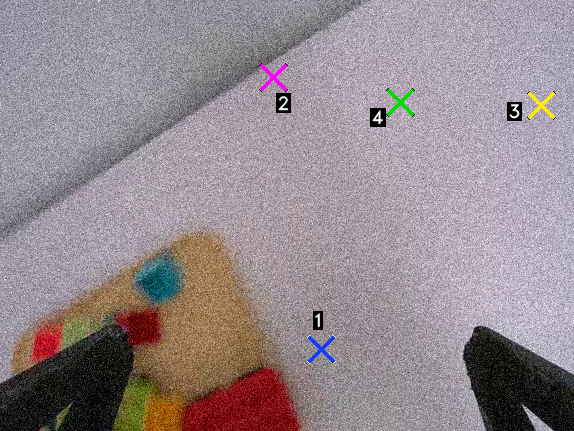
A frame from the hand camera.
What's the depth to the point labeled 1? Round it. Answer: 29 cm
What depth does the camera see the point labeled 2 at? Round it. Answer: 37 cm
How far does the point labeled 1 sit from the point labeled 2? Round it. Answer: 27 cm
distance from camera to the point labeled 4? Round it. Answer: 32 cm
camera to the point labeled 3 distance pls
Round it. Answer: 29 cm
